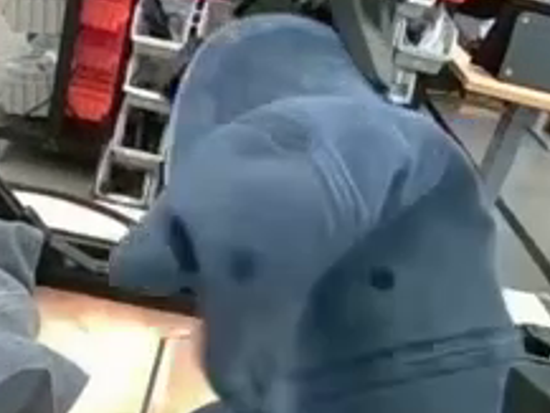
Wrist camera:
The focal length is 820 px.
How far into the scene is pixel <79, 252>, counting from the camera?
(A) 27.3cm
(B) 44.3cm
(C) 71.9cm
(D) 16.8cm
C

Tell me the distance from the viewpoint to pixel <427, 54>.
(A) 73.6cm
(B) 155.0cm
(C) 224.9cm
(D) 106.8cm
C

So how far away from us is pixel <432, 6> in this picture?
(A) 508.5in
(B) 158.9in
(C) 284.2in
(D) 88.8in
D

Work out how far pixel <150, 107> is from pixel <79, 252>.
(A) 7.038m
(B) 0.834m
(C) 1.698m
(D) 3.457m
C

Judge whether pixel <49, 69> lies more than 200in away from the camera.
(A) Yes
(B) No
B

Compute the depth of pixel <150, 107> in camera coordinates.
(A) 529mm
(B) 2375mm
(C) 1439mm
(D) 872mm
B

